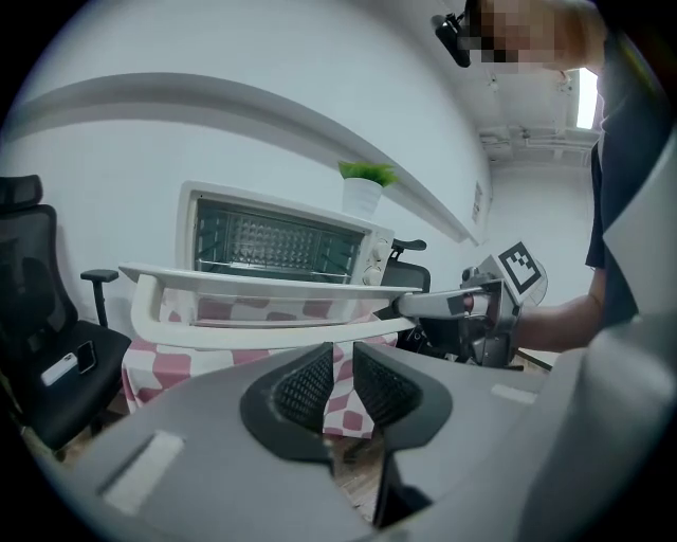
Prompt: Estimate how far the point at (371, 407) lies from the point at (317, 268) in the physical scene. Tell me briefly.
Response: They're about 18.5 inches apart.

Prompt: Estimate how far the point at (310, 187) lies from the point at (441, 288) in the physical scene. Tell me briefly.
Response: They're about 80.0 inches apart.

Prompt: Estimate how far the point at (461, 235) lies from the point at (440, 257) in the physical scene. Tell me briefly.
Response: They're about 27.5 inches apart.

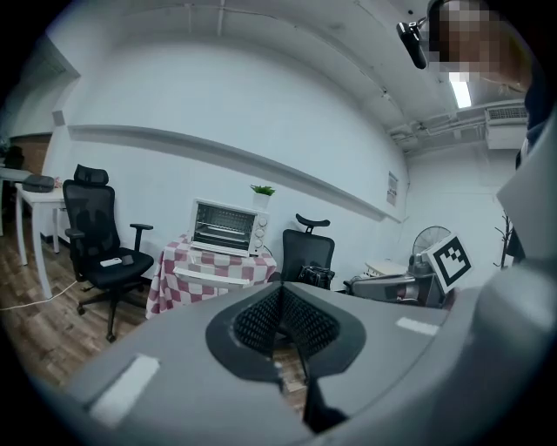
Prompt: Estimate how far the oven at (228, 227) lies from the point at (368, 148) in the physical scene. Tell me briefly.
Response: They're about 84.9 inches apart.

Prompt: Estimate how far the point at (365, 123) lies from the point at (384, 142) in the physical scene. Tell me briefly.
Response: They're about 23.3 inches apart.

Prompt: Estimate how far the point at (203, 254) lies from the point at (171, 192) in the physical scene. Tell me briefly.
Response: They're about 32.0 inches apart.

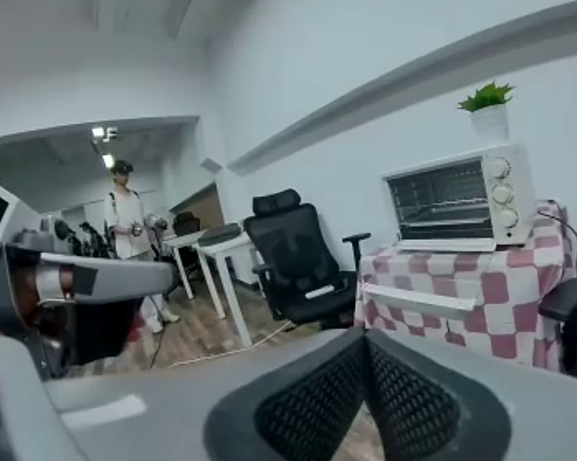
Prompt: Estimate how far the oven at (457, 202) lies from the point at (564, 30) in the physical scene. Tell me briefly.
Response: They're about 33.9 inches apart.

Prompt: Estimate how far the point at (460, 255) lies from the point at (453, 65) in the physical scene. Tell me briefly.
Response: They're about 36.4 inches apart.

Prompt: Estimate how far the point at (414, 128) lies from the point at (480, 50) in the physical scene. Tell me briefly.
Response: They're about 19.6 inches apart.

